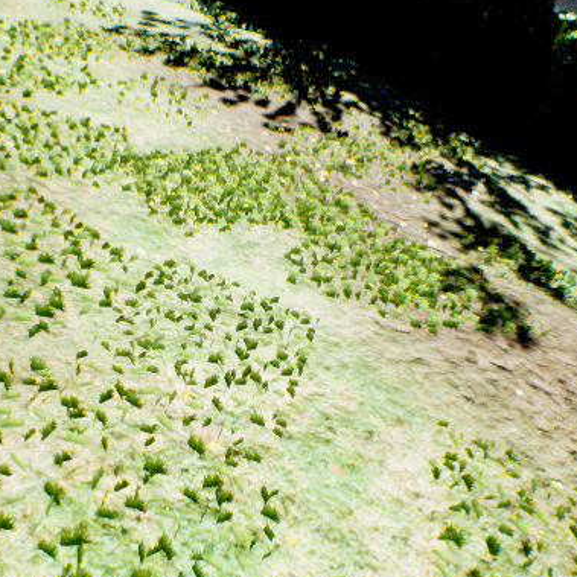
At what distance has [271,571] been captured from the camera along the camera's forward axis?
2.16m

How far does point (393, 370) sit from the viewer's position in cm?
372

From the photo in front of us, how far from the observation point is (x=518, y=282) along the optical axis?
5758 mm

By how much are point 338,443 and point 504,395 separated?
64.9 inches

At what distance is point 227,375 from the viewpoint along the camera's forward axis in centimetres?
304

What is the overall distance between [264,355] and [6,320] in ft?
5.50

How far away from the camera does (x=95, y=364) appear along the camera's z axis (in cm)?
271

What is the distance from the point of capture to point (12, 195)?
12.6ft

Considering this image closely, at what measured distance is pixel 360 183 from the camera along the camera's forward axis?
262 inches

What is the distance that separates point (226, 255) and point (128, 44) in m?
6.56

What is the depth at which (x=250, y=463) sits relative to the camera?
2.60 m

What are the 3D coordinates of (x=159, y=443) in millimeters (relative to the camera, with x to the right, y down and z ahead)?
(-694, 833, 2476)

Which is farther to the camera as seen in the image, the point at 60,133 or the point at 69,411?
the point at 60,133

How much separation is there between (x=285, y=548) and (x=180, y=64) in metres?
8.58

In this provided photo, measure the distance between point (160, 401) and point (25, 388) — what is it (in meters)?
0.74

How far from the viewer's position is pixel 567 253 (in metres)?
6.91

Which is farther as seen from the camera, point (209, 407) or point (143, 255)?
point (143, 255)

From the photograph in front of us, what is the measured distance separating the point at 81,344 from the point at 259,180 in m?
3.21

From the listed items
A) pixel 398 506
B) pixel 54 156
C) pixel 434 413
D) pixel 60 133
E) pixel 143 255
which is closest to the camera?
pixel 398 506

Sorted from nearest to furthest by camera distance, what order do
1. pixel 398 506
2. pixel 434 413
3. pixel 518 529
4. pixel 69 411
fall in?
pixel 69 411 → pixel 398 506 → pixel 518 529 → pixel 434 413

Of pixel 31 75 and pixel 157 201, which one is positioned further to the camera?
pixel 31 75

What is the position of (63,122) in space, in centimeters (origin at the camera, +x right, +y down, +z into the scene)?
(-241, -175, 512)

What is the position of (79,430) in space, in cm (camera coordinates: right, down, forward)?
(-106, 72, 231)
